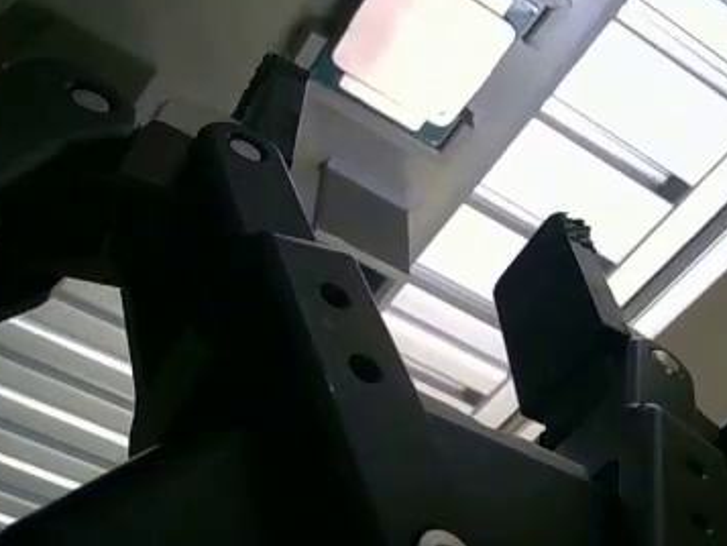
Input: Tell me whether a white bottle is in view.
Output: No, there is no white bottle in view.
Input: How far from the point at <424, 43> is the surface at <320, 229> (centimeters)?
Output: 6.1
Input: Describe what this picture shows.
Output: A dark robot gripper with two padded fingers is seen up close, tilted against a pale surface with a green-edged, bright-topped square object, a grey block and brightly lit slatted areas.
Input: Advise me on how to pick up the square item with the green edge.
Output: Grip it gently by its opposite edges and avoid pressing on its bright, flat face.
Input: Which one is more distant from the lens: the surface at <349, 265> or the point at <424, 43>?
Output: point at <424, 43>
